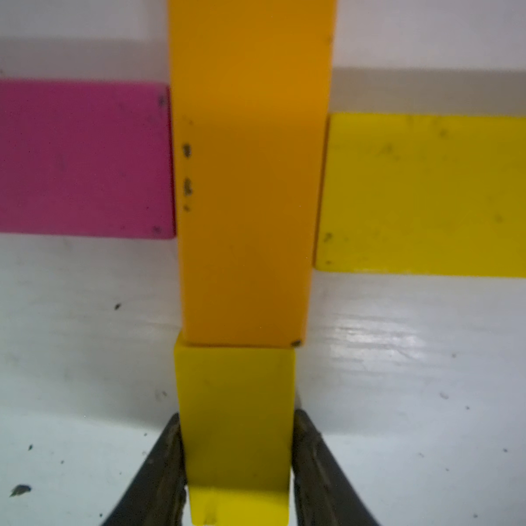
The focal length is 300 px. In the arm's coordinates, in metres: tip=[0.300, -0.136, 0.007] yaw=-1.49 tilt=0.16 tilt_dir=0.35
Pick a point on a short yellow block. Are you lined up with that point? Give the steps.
Short yellow block: at (237, 410)
Going straight down, the gripper lands at: (240, 426)
Error right in the image ≈ -0.001 m
Error up in the image ≈ 0.018 m
Image right, in the arm's axes = (cos(yaw), sin(yaw)) = (cos(-1.49), sin(-1.49)) = (0.081, -0.997)
Image up, in the arm's axes = (-sin(yaw), cos(yaw)) = (0.997, 0.081)
Move = error right · image right + error up · image up = -0.001 · (0.081, -0.997) + 0.018 · (0.997, 0.081) = (0.018, 0.002) m
Target = tip + move = (0.300, -0.136) + (0.018, 0.002) = (0.318, -0.134) m
Length of the move = √(0.018² + 0.002²) = 0.018 m
Lined up (within 0.02 m)? 0.018 < 0.02, so yes
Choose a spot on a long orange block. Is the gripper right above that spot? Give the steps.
Long orange block: at (248, 182)
Going straight down, the gripper lands at: (240, 426)
Error right in the image ≈ 0.002 m
Error up in the image ≈ 0.072 m
Image right, in the arm's axes = (cos(yaw), sin(yaw)) = (cos(-1.49), sin(-1.49)) = (0.081, -0.997)
Image up, in the arm's axes = (-sin(yaw), cos(yaw)) = (0.997, 0.081)
Move = error right · image right + error up · image up = 0.002 · (0.081, -0.997) + 0.072 · (0.997, 0.081) = (0.072, 0.004) m
Target = tip + move = (0.300, -0.136) + (0.072, 0.004) = (0.372, -0.132) m
Length of the move = √(0.072² + 0.004²) = 0.072 m
Lined up (within 0.02 m)? 0.072 ≥ 0.02, so no
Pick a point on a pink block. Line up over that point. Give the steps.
Pink block: at (24, 157)
Going straight down, the gripper lands at: (240, 426)
Error right in the image ≈ -0.043 m
Error up in the image ≈ 0.077 m
Image right, in the arm's axes = (cos(yaw), sin(yaw)) = (cos(-1.49), sin(-1.49)) = (0.081, -0.997)
Image up, in the arm's axes = (-sin(yaw), cos(yaw)) = (0.997, 0.081)
Move = error right · image right + error up · image up = -0.043 · (0.081, -0.997) + 0.077 · (0.997, 0.081) = (0.073, 0.049) m
Target = tip + move = (0.300, -0.136) + (0.073, 0.049) = (0.373, -0.087) m
Length of the move = √(0.073² + 0.049²) = 0.088 m
Lined up before the move (within 0.02 m)? 0.088 ≥ 0.02, so no
